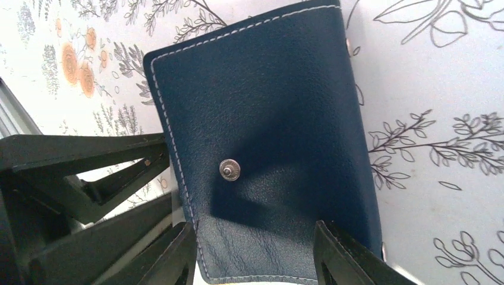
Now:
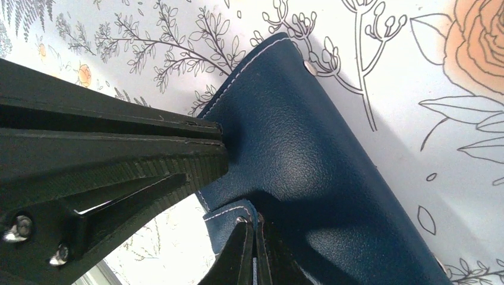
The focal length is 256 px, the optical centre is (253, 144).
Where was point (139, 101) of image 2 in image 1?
[133, 49]
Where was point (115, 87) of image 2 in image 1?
[114, 42]
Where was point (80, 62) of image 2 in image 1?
[87, 26]
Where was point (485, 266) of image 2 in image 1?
[402, 123]
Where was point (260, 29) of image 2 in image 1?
out of view
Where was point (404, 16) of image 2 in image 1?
out of view
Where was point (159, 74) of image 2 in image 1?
[148, 19]
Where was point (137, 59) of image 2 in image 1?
[132, 11]
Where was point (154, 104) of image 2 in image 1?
[144, 48]
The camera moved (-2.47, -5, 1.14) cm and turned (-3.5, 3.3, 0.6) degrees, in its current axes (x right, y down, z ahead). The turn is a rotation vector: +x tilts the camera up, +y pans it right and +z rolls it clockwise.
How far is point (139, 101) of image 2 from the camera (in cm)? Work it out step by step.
Match in image 1: (133, 49)
Lens distortion: small
With the camera's turn undone = (133, 49) rotated by (3.5, -3.3, -0.6) degrees = (110, 29)
Disparity in y = 29 - 101 = -72 px
Pixels from centre = 29 - 144 = -115 px
Depth = (focal length * move down - pixels from centre * move ahead) / disparity = (256 * (-5) - (-115) * 1.14) / (-72) = (-1280 - (-131.1)) / (-72) = -1148.9 / (-72) = 16.0 cm
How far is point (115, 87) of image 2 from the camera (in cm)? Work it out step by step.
Match in image 1: (114, 42)
Lens distortion: small
With the camera's turn undone = (114, 42) rotated by (3.5, -3.3, -0.6) degrees = (89, 21)
Disparity in y = 21 - 87 = -66 px
Pixels from centre = 21 - 144 = -123 px
Depth = (focal length * move down - pixels from centre * move ahead) / disparity = (256 * (-5) - (-123) * 1.14) / (-66) = (-1280 - (-140.22)) / (-66) = -1139.78 / (-66) = 17.3 cm
